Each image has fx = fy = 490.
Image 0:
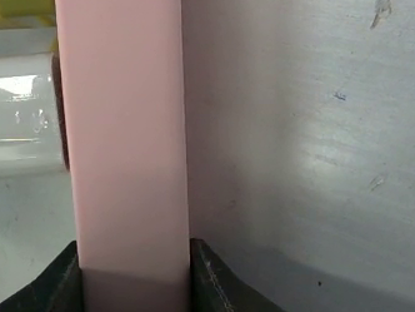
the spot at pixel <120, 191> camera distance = 4.4 inches
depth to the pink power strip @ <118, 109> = 4.2 inches
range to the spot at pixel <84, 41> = 4.1 inches
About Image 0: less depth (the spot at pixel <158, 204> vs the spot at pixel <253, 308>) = the spot at pixel <253, 308>
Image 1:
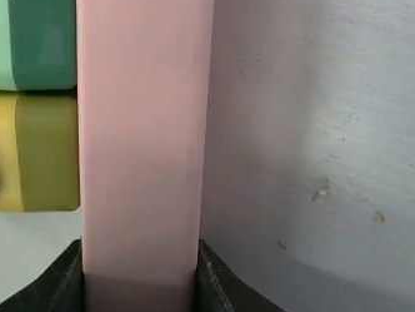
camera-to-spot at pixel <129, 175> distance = 4.2 inches
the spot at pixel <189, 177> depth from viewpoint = 4.3 inches
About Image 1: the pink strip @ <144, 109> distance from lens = 4.1 inches
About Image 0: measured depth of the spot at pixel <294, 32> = 4.8 inches
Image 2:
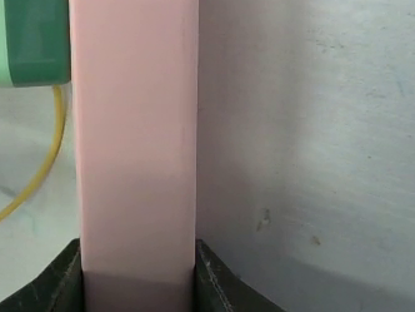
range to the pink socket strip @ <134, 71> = 4.0 inches
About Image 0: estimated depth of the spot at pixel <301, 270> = 5.2 inches
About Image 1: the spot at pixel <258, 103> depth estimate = 5.1 inches
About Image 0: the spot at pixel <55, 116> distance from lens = 4.3 inches
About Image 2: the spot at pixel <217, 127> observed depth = 5.4 inches
